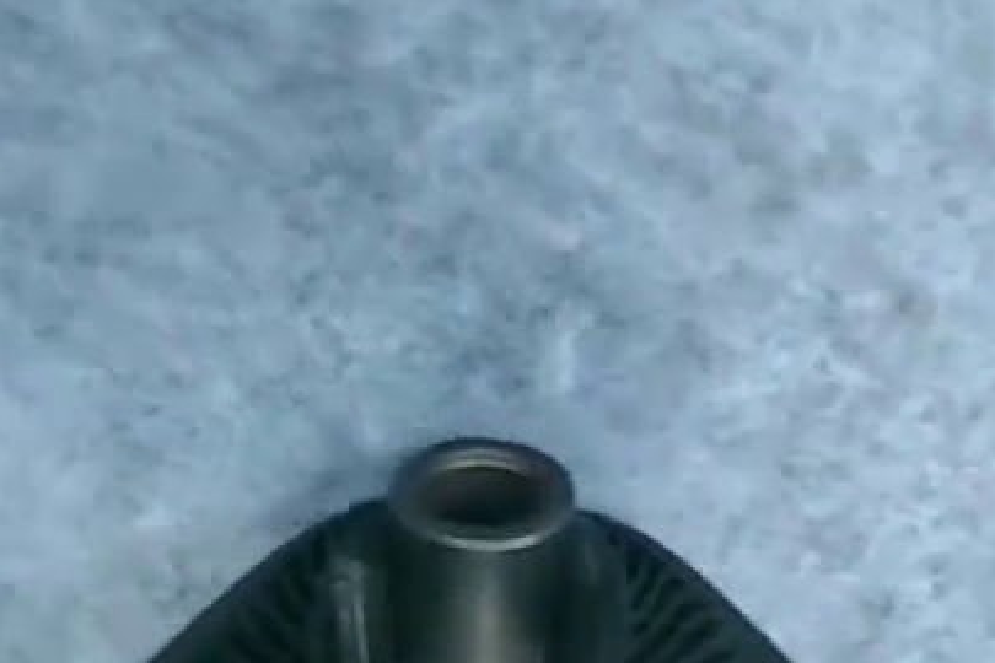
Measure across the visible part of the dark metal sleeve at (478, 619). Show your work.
Physical span ≈ 1.7 cm
Endpoints: (389, 615), (556, 624)
Apparent span = √((556 - 389)² + (624 - 615)²) = 167 px
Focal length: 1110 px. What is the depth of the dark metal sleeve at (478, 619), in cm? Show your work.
Depth = focal length × physical span / apparent span = 1110 × 1.7 / 167 = 11.3 cm
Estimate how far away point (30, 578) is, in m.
0.126
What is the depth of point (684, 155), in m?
0.102
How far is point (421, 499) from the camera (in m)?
0.108
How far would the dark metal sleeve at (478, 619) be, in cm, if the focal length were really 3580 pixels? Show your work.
Depth = focal length × physical span / apparent span = 3580 × 1.7 / 167 = 36.4 cm
